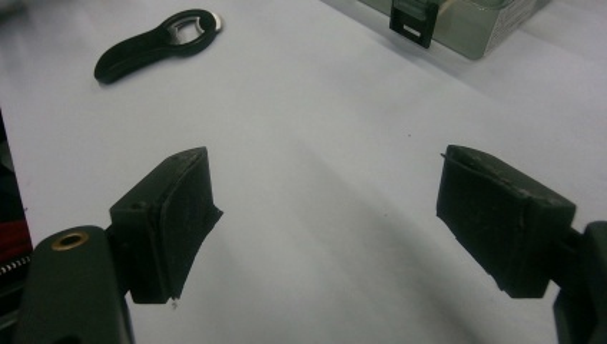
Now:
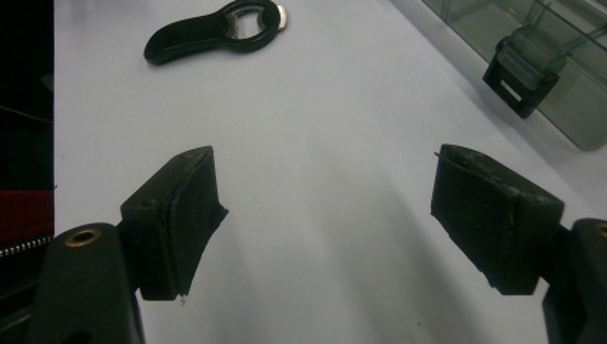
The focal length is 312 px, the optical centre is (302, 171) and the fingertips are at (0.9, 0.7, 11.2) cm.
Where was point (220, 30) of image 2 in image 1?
[164, 40]
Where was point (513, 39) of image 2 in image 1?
out of view
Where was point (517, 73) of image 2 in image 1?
[410, 12]
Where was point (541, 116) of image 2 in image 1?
[438, 45]
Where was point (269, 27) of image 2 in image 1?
[207, 31]
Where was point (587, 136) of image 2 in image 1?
[472, 48]
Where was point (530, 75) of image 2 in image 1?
[419, 9]
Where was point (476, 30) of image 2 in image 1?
out of view
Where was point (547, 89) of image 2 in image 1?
[434, 18]
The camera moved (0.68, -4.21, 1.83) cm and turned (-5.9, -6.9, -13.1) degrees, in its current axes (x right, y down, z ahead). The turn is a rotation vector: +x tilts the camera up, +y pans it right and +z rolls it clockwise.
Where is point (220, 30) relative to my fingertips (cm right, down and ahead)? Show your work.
In image 1: (164, 40)
Lens distortion: small
With the camera's turn undone = (164, 40) rotated by (5.9, 6.9, 13.1) degrees = (237, -18)
Parallax in y = -18 - 30 = -48 px
Pixels from centre = -18 - 171 = -189 px
Depth = (focal length × move down - pixels from centre × move ahead) / parallax = (312 × (-4.21) - (-189) × 1.83) / (-48) = (-1313.52 - (-345.87)) / (-48) = -967.65 / (-48) = 20.2 cm
Right of the camera = (x - centre x) × depth / focal length = (220 - 302) × 20.2 / 312 = -5.3 cm
Down from the camera = (y - centre y) × depth / focal length = (30 - 171) × 20.2 / 312 = -9.1 cm
Offset = (right, down, depth) - fingertips = (-5.3, -9.1, 20.2) - (0.9, 0.7, 11.2) = (-6.2, -9.8, 9.0) cm
If I closed now, would that point be between the fingertips? no
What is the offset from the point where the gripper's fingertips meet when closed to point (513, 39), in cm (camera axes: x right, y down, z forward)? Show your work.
In image 1: out of view, so can't triangulate
Depth by eye ≈ 12.3 cm
Right of the camera = (x - centre x) × depth / focal length = (513 - 302) × 12.3 / 312 = 8.3 cm
Down from the camera = (y - centre y) × depth / focal length = (39 - 171) × 12.3 / 312 = -5.2 cm
Offset = (right, down, depth) - fingertips = (8.3, -5.2, 12.3) - (0.9, 0.7, 11.2) = (7.4, -5.9, 1.1) cm
If I closed now, would that point be between the fingertips? no
